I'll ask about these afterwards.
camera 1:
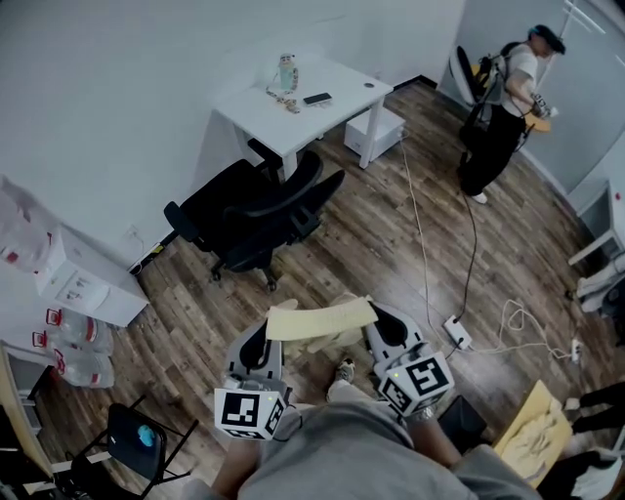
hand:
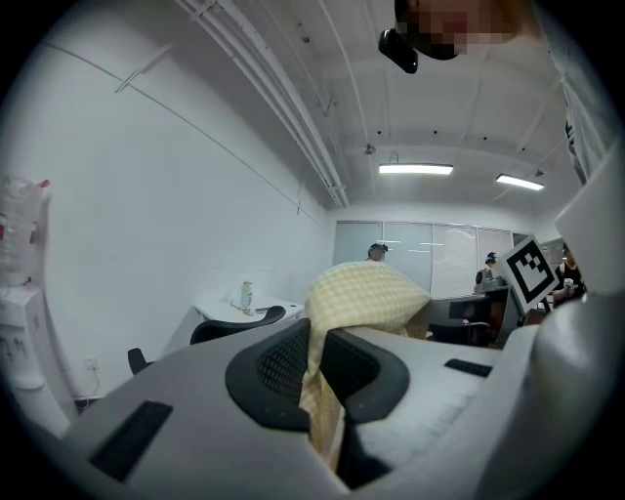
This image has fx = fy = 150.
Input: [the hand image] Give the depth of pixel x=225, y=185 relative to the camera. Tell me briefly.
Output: The depth is 1.2 m.
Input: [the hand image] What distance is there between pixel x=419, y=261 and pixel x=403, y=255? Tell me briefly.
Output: That's roughly 0.3 m.
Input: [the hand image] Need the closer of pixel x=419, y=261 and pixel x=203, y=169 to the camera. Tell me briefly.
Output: I'd say pixel x=203, y=169.
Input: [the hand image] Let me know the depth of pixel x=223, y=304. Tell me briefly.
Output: The depth is 1.1 m.
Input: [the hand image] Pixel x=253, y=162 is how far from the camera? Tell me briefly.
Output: Close to 1.4 m.
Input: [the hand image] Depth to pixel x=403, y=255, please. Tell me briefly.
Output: The depth is 2.7 m.
